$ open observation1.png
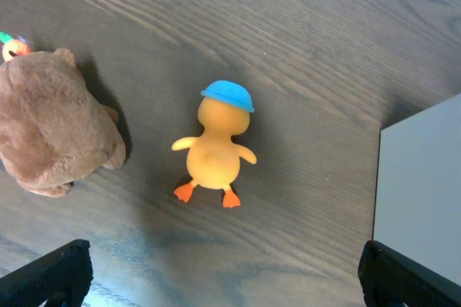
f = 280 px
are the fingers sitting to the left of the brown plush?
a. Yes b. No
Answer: b
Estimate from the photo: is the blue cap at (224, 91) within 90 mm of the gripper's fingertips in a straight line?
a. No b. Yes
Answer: a
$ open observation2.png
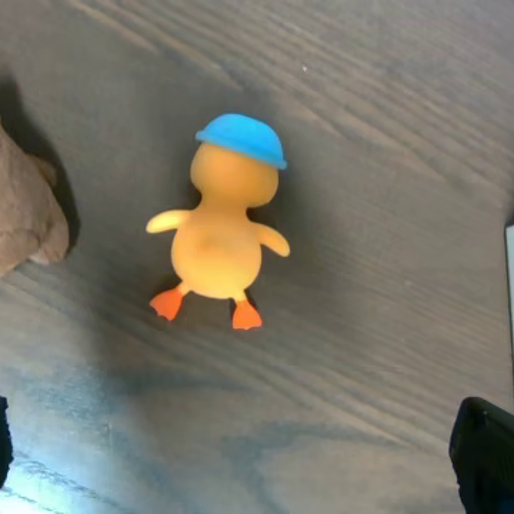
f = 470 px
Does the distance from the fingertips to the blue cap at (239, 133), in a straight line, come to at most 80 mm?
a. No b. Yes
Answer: a
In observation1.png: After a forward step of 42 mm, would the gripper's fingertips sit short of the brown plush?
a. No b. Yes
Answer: b
